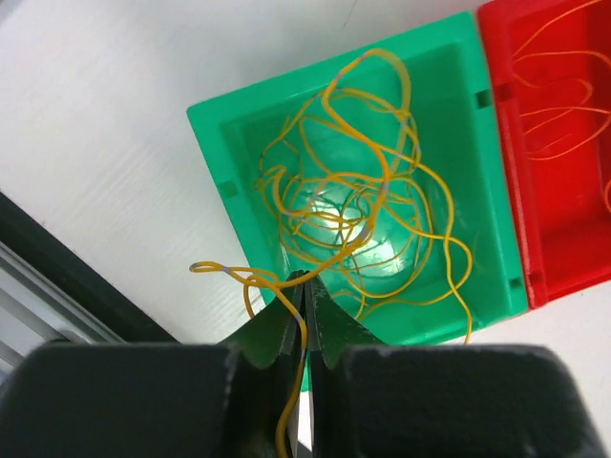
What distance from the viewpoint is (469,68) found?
0.157 meters

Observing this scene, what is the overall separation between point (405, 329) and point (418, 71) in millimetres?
151

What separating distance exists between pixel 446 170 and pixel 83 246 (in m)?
0.222

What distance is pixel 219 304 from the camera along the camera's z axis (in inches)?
9.89

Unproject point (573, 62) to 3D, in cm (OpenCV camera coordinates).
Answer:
(16.5, -10.7, 23.0)

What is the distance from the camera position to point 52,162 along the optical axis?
0.716 ft

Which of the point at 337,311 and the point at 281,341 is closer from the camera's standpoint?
the point at 281,341

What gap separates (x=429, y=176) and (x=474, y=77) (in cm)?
7.4

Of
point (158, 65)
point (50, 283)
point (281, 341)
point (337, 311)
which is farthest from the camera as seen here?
point (50, 283)

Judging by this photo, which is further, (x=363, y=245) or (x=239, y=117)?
(x=363, y=245)

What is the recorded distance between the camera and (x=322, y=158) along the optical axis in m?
0.231

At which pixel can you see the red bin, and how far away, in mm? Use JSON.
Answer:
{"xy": [554, 143], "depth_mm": 243}

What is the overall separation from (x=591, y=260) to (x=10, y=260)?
36.8cm

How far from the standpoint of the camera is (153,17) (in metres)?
0.204

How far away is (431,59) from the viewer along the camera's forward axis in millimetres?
168

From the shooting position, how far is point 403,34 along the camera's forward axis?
152 millimetres

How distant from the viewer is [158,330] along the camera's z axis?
0.830ft

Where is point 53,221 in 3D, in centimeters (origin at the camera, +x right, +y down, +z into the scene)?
(-15.6, -0.8, 22.7)
